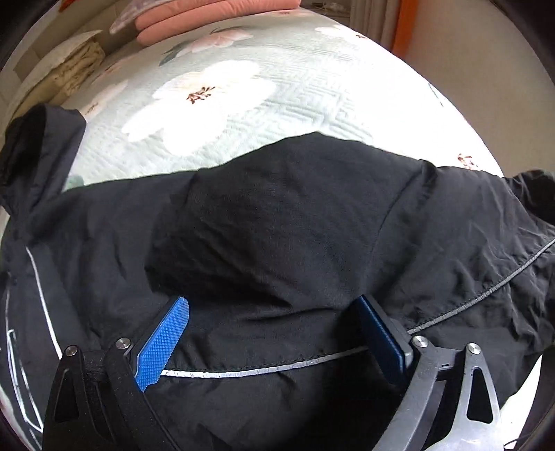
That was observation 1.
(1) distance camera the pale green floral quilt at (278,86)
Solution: 21.4 centimeters.
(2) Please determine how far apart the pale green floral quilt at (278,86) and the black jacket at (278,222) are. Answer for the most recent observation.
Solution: 20.3 centimeters.
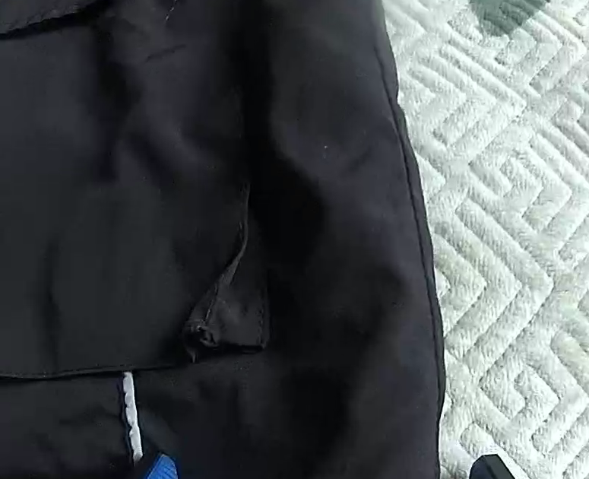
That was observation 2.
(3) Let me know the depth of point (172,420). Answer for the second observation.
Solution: 11.4 centimeters.
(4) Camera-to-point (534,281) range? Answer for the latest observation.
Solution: 11.1 centimeters.
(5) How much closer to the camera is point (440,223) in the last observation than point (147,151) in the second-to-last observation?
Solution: 7.1 centimeters.
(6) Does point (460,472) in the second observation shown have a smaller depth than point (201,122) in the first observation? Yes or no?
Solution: Yes.
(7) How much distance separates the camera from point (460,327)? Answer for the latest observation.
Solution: 11.1 centimeters.
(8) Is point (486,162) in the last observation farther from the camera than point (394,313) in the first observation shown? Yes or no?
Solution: Yes.
